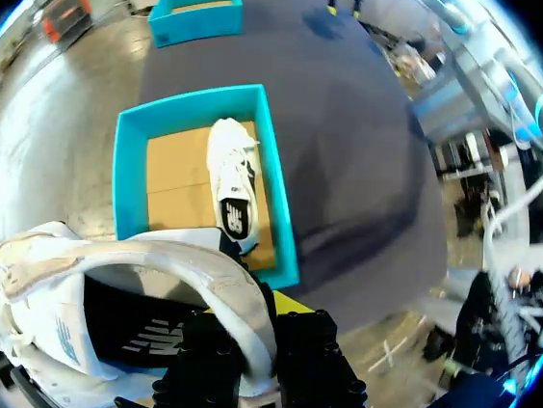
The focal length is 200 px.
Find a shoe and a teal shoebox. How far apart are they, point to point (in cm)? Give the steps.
Shoe: at (233, 163), depth: about 36.7 cm
Teal shoebox: at (172, 115), depth: about 37.3 cm
Offset in the image plane: about 18.3 cm
Depth offset = 37.3 - 36.7 = 0.6 cm
Straight-line distance = sqrt(offset in the image plane^2 + depth offset^2) = sqrt(18.3^2 + 0.6^2) = 18.3 cm
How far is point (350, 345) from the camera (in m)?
1.23
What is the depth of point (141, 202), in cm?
39.5
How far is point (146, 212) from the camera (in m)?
0.42
